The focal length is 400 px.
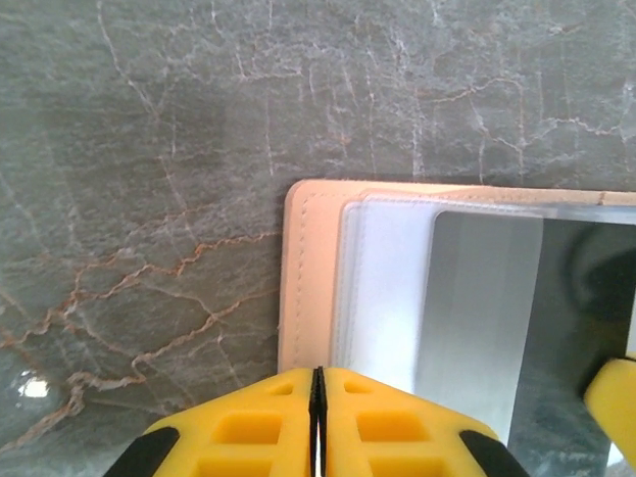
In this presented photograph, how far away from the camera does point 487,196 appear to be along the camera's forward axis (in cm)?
10.5

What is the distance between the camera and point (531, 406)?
11.6cm

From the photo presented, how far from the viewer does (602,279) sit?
112 mm

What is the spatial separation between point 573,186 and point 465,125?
0.155 feet

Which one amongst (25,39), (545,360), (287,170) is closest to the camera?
(25,39)

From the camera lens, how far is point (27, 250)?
0.073 m

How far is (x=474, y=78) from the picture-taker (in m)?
0.101

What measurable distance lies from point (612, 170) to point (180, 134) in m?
0.131

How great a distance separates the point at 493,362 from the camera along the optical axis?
11.0 cm

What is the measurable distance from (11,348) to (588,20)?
160mm

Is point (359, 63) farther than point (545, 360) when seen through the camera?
No

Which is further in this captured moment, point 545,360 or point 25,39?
point 545,360

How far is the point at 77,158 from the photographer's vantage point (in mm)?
73

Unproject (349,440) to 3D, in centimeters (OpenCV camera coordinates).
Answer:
(0.5, 3.1, 6.1)

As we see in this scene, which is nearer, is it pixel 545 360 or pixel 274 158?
pixel 274 158

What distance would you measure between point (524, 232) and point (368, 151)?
4.8 cm

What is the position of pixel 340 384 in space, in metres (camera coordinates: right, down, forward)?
(0.004, 0.029, 0.080)

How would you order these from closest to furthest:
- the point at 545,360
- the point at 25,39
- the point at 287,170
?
1. the point at 25,39
2. the point at 287,170
3. the point at 545,360

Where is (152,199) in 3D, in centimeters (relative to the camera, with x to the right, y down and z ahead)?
(-3.3, -0.8, 7.9)

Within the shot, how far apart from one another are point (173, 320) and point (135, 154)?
0.116ft

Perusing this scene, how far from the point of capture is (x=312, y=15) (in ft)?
0.271

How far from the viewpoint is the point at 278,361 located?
3.80 inches

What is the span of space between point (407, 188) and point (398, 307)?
0.098ft
